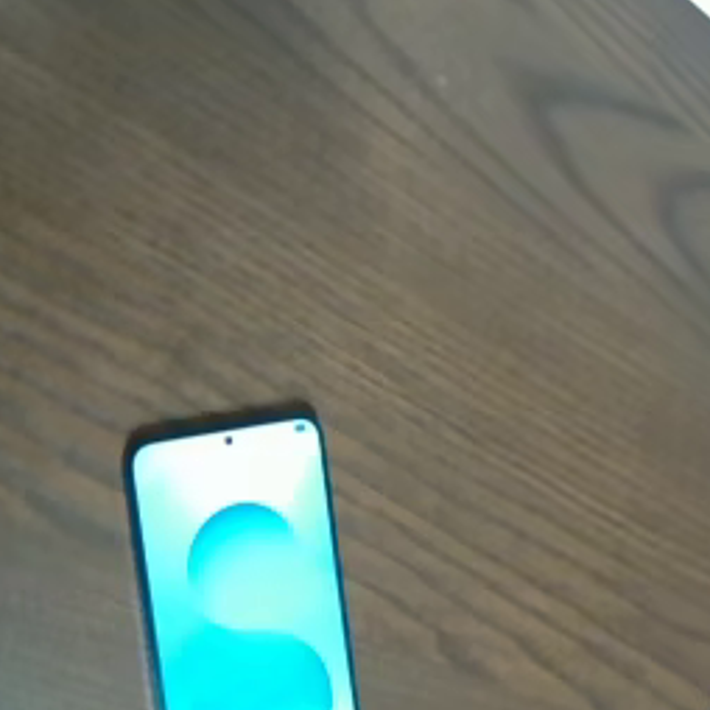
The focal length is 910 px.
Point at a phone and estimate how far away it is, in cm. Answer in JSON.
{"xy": [227, 484], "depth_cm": 32.2}
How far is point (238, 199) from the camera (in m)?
0.338
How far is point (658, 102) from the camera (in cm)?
44.6
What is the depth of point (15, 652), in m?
0.294
